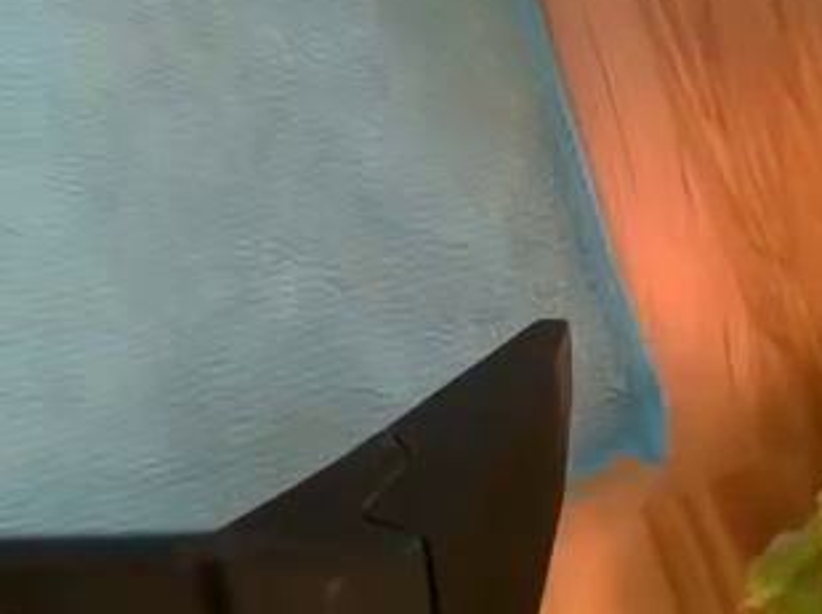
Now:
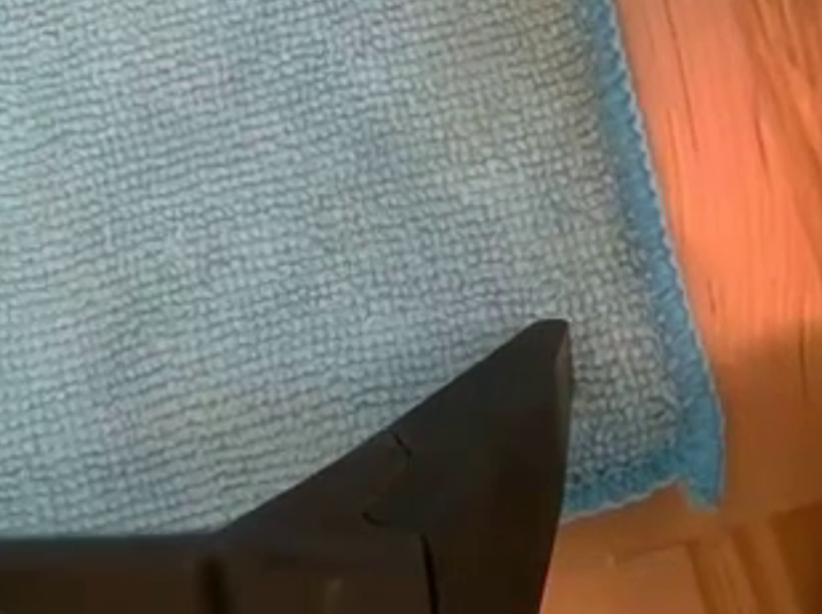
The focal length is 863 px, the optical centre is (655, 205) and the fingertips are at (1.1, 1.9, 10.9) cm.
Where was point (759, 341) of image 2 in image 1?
[691, 340]
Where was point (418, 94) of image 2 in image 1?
[408, 157]
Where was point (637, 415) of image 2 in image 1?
[596, 403]
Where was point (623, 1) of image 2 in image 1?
[570, 75]
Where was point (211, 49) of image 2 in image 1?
[234, 129]
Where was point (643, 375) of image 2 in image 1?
[601, 371]
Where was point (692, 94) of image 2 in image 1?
[629, 146]
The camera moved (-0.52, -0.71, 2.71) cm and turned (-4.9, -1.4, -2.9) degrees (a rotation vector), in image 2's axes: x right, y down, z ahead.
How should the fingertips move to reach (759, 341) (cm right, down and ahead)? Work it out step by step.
In image 1: (691, 340)
Lens distortion: small
With the camera's turn undone = (691, 340) rotated by (4.9, 1.4, 2.9) degrees = (707, 268)
Shift in y = 268 - 341 = -73 px
Pixels from centre = 268 - 205 = 63 px
Depth = (focal length * move down - pixels from centre * move ahead) / shift = (863 * (-0.71) - 63 * 2.71) / (-73) = (-612.73 - 170.73) / (-73) = -783.46 / (-73) = 10.7 cm
Right of the camera = (x - centre x) * depth / focal length = (759 - 655) * 10.7 / 863 = 1.3 cm
Down from the camera = (y - centre y) * depth / focal length = (341 - 205) * 10.7 / 863 = 1.7 cm
From the fingertips = (right, down, depth) - fingertips = (1.3, 1.7, 10.7) - (1.1, 1.9, 10.9) = (0.2, -0.2, -0.2) cm
Would the fingertips close on that exact spot? yes
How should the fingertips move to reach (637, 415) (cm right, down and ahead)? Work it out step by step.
In image 1: (596, 403)
Lens distortion: small
With the camera's turn undone = (596, 403) rotated by (4.9, 1.4, 2.9) degrees = (610, 324)
Shift in y = 324 - 415 = -91 px
Pixels from centre = 324 - 205 = 119 px
Depth = (focal length * move down - pixels from centre * move ahead) / shift = (863 * (-0.71) - 119 * 2.71) / (-91) = (-612.73 - 322.49) / (-91) = -935.22 / (-91) = 10.3 cm
Right of the camera = (x - centre x) * depth / focal length = (637 - 655) * 10.3 / 863 = -0.2 cm
Down from the camera = (y - centre y) * depth / focal length = (415 - 205) * 10.3 / 863 = 2.5 cm
From the fingertips = (right, down, depth) - fingertips = (-0.2, 2.5, 10.3) - (1.1, 1.9, 10.9) = (-1.3, 0.6, -0.6) cm
Would the fingertips close on that exact spot? yes
